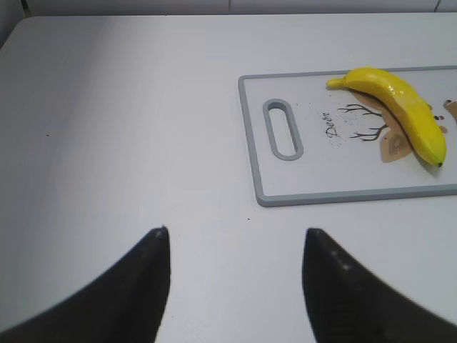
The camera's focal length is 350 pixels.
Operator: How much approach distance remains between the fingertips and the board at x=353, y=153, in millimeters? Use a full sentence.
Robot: Measured along the approach axis, the fingertips are short of the board by 312 millimeters.
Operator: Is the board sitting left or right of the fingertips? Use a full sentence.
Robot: Horizontally, the board is offset from the gripper to the right.
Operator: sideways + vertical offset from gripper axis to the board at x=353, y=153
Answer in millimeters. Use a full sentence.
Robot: The sideways and vertical offset from the gripper's axis to the board at x=353, y=153 is 148 millimeters to the right and 72 millimeters down.
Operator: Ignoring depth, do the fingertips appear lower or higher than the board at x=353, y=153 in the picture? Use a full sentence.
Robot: In the picture, the fingertips appear lower than the board at x=353, y=153.
